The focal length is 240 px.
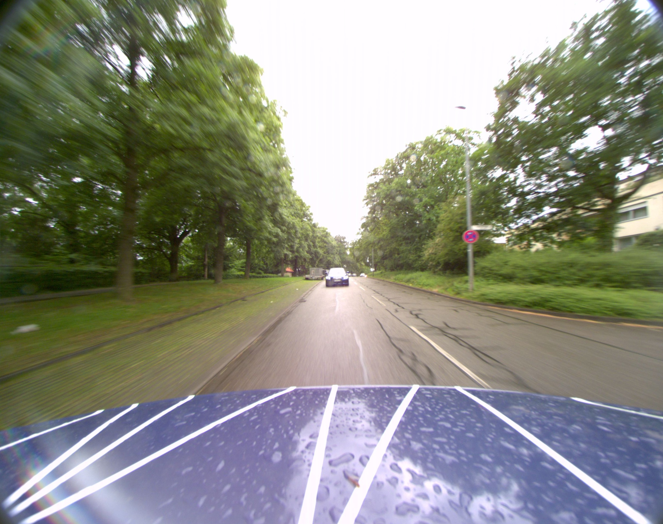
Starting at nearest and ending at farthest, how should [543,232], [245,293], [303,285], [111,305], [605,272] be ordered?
[111,305]
[605,272]
[245,293]
[543,232]
[303,285]

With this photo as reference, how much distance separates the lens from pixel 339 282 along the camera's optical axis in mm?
18215

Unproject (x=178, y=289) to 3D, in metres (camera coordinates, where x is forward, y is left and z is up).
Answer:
(12.02, 7.55, -1.38)

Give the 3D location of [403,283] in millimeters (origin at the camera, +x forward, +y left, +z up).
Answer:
(19624, -5986, -1803)

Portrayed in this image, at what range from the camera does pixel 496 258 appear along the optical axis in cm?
1140

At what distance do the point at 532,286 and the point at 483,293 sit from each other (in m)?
1.67

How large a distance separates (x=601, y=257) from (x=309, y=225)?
38.9 meters

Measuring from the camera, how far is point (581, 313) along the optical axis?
22.5ft

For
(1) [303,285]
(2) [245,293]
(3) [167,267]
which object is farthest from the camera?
(3) [167,267]

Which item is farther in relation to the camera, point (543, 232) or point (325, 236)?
point (325, 236)

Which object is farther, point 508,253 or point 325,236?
point 325,236

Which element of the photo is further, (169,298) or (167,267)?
(167,267)

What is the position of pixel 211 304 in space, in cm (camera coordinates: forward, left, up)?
(959, 473, -170)

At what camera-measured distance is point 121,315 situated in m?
6.50

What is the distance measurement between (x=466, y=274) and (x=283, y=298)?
1286cm

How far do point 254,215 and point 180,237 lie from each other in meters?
20.5

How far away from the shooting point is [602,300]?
22.7 feet

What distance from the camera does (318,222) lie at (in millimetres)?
47659

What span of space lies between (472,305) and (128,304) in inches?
471

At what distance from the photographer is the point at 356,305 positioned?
972cm

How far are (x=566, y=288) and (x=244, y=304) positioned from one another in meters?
12.4

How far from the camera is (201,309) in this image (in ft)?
28.2

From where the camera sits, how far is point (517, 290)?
8824 mm
